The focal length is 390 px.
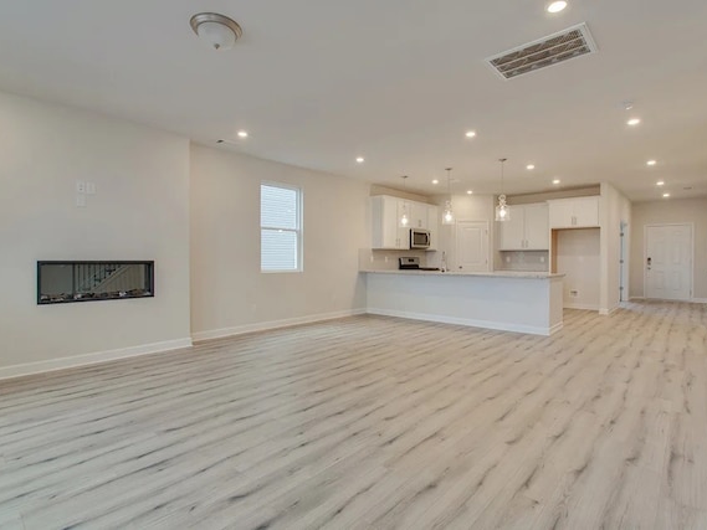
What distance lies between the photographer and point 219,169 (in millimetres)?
5560

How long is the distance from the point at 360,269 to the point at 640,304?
6916 mm

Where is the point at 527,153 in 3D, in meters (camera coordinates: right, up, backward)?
(2.52, 1.62, -5.69)

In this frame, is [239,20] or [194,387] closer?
[239,20]

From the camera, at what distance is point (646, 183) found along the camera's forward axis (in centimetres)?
790

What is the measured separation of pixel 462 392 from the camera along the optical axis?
3.32 m

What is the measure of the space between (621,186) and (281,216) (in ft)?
23.2

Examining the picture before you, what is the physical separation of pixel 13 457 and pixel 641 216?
1319cm

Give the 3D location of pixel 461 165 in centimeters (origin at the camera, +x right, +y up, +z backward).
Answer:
(178, 165, -648)

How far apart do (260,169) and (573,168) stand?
5.16 metres

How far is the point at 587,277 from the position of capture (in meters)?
8.71

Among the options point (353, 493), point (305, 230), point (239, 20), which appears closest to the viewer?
point (353, 493)

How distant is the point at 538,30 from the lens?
106 inches

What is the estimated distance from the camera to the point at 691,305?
9.20m

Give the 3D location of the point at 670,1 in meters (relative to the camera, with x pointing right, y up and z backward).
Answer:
(1.90, 1.59, -2.38)

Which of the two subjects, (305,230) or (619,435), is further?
(305,230)

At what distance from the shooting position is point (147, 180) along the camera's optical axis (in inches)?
181

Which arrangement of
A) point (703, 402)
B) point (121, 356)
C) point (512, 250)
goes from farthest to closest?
point (512, 250) → point (121, 356) → point (703, 402)

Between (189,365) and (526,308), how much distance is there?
15.5ft

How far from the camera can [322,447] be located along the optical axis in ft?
7.74

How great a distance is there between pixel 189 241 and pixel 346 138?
2456 millimetres

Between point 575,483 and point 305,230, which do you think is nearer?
point 575,483

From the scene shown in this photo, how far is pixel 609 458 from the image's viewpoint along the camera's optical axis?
226cm
